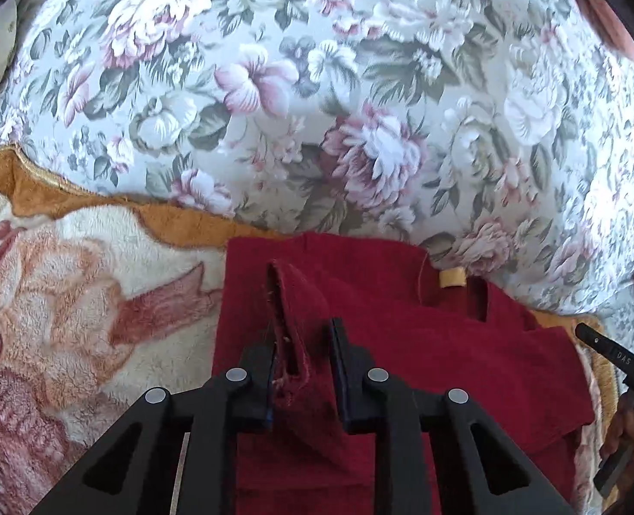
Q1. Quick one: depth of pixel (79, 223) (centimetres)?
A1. Around 15.0cm.

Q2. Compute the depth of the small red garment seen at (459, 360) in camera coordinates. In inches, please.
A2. Around 6.4in.

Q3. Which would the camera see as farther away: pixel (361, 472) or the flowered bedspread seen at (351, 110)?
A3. Probably the flowered bedspread seen at (351, 110).

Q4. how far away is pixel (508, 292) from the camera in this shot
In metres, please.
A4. Close to 0.273m.

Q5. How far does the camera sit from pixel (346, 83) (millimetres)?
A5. Pixel (346, 83) sits about 172mm away.

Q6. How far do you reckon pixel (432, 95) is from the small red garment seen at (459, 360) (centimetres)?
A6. Just about 20.8cm.

